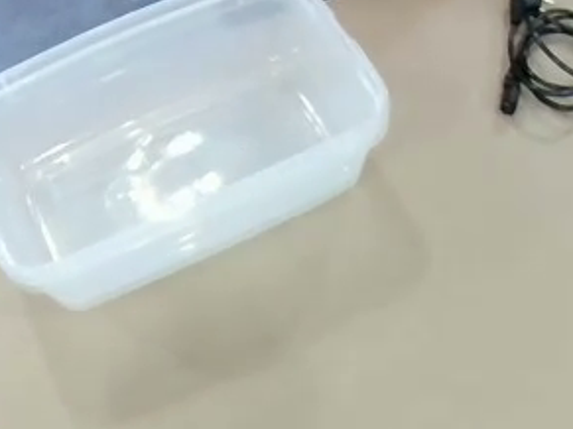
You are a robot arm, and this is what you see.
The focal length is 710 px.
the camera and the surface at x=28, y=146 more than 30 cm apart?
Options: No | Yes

Yes

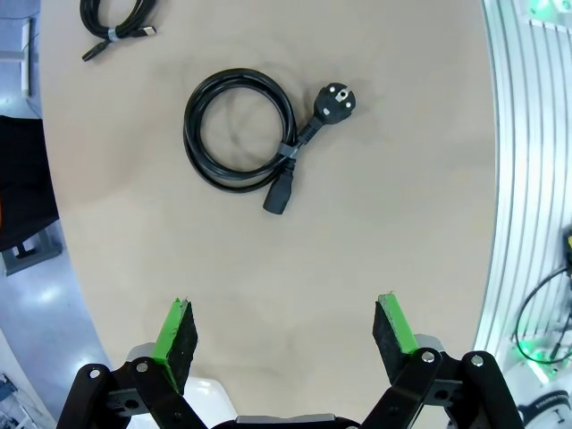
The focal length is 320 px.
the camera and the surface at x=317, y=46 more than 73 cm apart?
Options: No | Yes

No

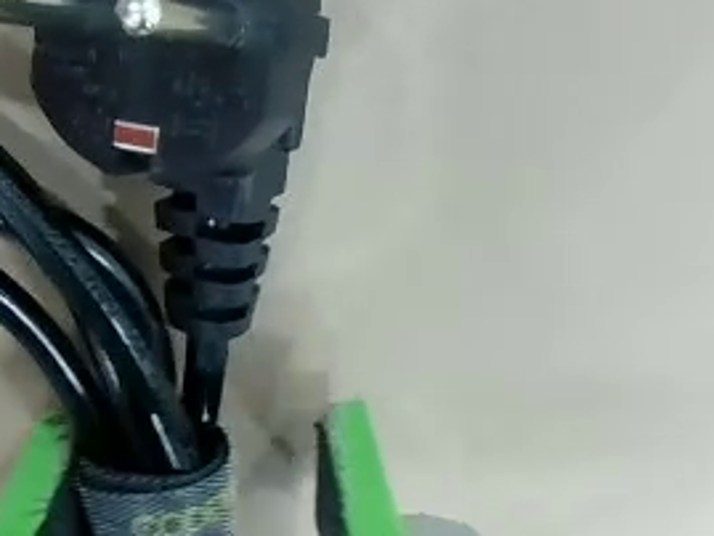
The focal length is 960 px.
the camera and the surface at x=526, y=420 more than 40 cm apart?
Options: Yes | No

No

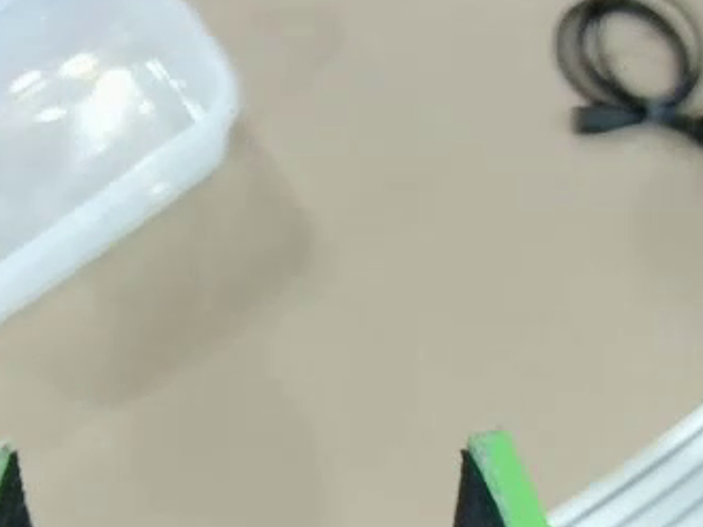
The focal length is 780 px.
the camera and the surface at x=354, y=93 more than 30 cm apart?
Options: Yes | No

Yes

